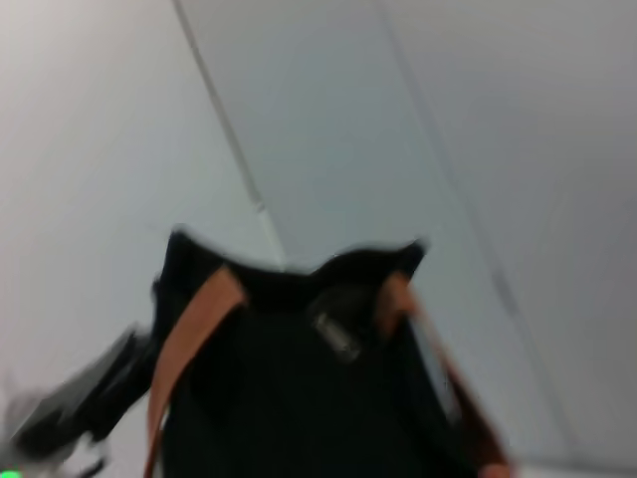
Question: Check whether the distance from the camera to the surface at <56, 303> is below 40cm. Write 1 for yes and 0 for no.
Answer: 0

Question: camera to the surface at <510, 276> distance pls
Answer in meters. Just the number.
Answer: 0.573

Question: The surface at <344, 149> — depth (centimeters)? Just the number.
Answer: 71.9

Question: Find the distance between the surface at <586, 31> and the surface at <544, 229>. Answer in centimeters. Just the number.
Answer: 16.4

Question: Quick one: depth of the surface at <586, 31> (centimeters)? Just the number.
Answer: 44.2

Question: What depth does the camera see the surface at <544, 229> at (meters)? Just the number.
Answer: 0.523

